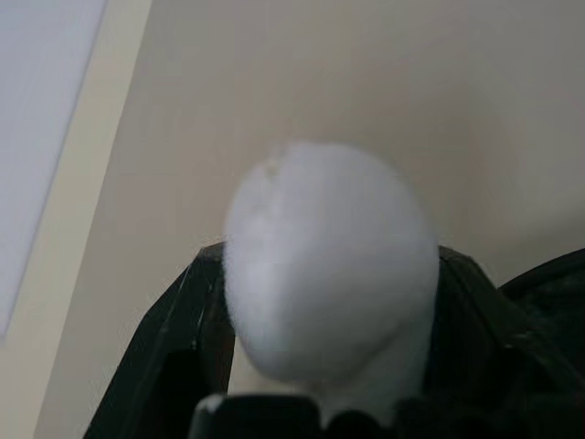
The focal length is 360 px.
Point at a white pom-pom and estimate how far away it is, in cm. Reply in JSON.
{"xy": [332, 255], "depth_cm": 6.1}
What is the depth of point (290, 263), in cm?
6.0
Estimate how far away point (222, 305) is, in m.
0.07
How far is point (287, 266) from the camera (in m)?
0.06
